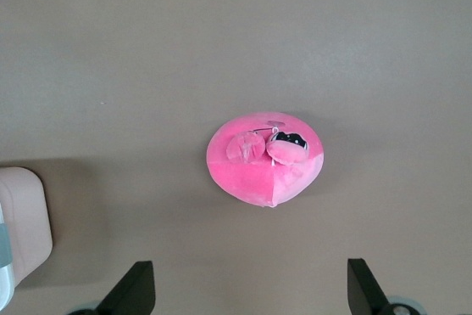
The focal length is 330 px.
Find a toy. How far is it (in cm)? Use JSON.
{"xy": [265, 159], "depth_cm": 44.8}
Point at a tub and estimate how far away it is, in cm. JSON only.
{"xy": [24, 222], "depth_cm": 54.4}
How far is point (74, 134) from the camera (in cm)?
60.9
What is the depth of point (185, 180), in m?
0.618
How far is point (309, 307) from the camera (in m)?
0.654
